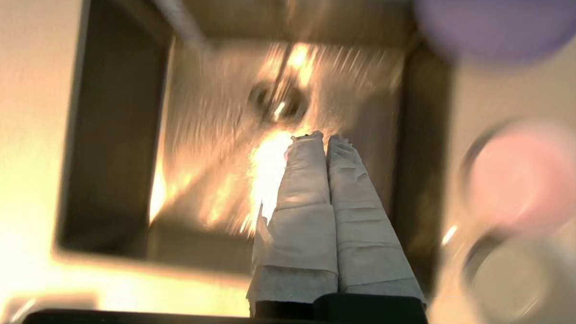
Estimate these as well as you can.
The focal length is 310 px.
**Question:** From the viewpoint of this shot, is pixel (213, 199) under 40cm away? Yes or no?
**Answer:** no

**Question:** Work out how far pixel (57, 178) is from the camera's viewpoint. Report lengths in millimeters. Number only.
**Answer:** 440

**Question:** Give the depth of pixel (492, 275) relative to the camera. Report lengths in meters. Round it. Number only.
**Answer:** 0.36

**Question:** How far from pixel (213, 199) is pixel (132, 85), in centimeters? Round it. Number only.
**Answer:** 25

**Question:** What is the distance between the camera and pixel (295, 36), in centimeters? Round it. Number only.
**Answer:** 56

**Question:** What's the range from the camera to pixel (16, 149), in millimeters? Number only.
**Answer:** 444

